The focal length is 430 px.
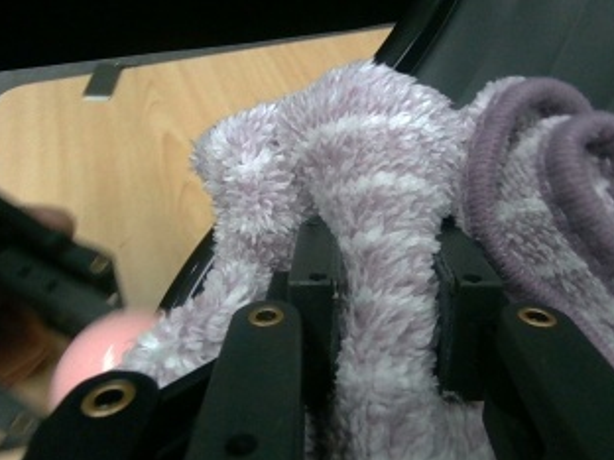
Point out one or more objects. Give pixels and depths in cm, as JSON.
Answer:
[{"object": "fuzzy lilac cloth", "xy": [380, 242], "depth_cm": 8.9}]

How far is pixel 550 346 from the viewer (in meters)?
0.063

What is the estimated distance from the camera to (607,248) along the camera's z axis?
94 mm

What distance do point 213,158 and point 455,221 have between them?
6.9 centimetres

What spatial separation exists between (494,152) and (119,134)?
12.03 inches

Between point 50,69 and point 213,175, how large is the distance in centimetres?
127.4

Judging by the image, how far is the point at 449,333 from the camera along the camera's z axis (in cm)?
7.9

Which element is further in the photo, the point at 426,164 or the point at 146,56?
the point at 146,56

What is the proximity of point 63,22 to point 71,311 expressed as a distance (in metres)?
1.195

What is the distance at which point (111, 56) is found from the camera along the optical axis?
119.0 centimetres

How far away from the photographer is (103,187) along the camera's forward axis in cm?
30.1

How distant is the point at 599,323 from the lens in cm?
9.7

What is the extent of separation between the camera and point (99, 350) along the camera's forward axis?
83mm

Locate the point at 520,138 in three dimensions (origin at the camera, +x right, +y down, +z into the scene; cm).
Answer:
(5.5, -2.3, 10.6)

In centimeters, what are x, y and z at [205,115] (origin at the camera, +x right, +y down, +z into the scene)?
(-8.1, -9.3, 35.2)

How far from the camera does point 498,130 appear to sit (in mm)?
99

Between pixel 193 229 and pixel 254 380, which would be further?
pixel 193 229
